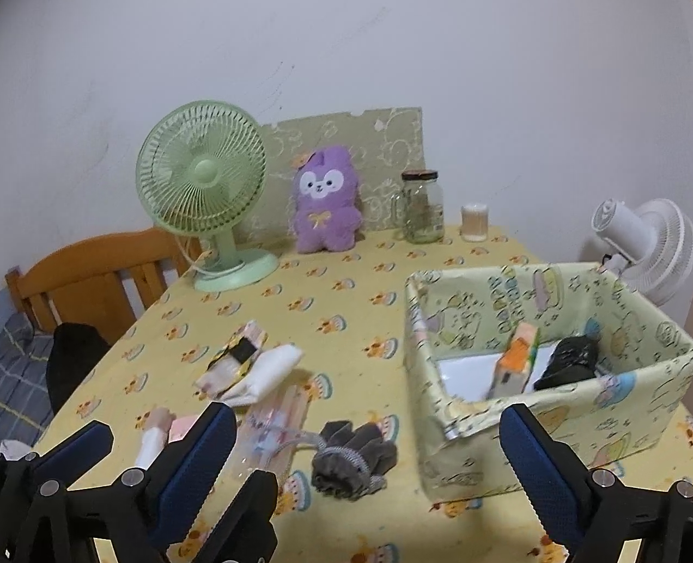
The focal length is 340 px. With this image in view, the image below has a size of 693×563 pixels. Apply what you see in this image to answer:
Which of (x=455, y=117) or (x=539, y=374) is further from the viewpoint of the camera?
(x=455, y=117)

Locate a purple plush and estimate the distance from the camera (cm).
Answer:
(322, 207), 63.7 cm

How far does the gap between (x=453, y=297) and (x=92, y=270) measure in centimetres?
99.0

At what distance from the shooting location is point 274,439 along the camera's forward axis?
229 millimetres

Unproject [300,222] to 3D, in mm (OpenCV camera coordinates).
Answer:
(-92, -117, 662)

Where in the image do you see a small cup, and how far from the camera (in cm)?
[474, 222], 61.9 cm

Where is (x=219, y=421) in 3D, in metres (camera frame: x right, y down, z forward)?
(-0.042, 0.044, 0.096)

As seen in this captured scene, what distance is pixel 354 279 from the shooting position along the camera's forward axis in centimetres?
52.5

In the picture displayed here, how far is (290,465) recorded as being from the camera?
225mm

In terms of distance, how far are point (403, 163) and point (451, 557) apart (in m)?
0.703

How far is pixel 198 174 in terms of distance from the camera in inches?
17.32

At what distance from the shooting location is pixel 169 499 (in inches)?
2.44

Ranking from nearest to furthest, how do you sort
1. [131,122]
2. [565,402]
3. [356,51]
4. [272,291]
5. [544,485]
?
[544,485] → [565,402] → [272,291] → [356,51] → [131,122]

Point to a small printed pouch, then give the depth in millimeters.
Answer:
(238, 356), 268 millimeters

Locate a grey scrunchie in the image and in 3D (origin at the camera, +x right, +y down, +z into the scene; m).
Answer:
(354, 456), at (0.004, 0.108, 0.188)

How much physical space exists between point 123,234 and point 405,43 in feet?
2.692

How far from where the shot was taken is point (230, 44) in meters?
0.588

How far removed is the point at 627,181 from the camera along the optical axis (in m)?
0.647

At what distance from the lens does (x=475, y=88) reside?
615mm

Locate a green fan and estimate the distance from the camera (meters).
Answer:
[203,182], 0.449 meters

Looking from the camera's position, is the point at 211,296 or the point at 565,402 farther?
the point at 211,296

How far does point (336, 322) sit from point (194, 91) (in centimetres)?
64.4

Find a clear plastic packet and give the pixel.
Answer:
(275, 428)
